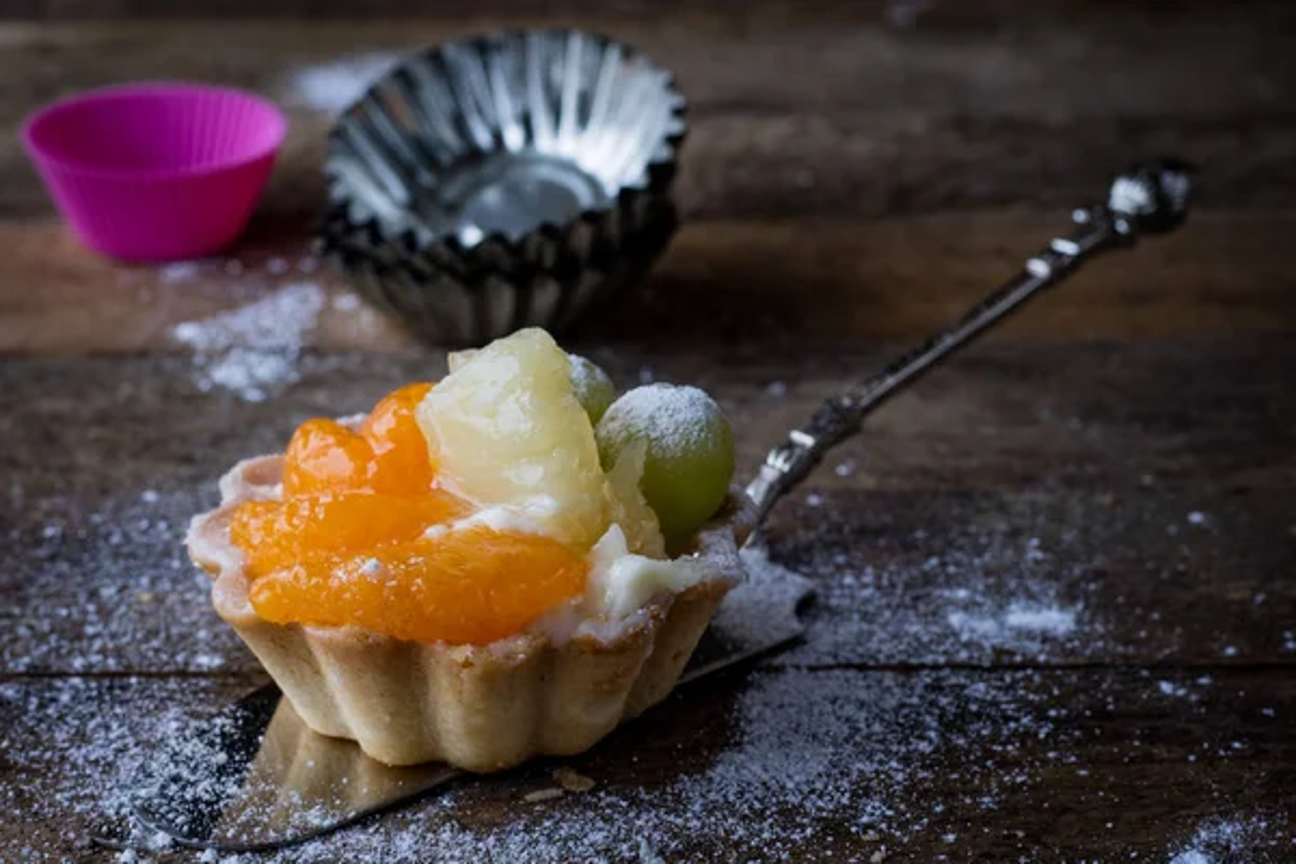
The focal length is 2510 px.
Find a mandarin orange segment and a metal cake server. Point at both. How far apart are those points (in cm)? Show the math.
Mandarin orange segment: pixel (430, 588), depth: about 36.0 cm
Metal cake server: pixel (340, 783), depth: about 38.2 cm
Gap in the image plane: about 3.5 cm
Depth gap = 38.2 - 36.0 = 2.2 cm
Total distance = sqrt(gap in the image plane^2 + depth gap^2) = sqrt(3.5^2 + 2.2^2) = 4.1 cm
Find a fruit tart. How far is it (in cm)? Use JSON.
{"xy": [482, 556], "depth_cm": 36.1}
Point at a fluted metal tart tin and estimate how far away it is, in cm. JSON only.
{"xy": [504, 182], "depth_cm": 54.3}
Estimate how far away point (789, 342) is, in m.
0.509
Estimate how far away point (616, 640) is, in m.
0.367
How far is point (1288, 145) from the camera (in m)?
0.597
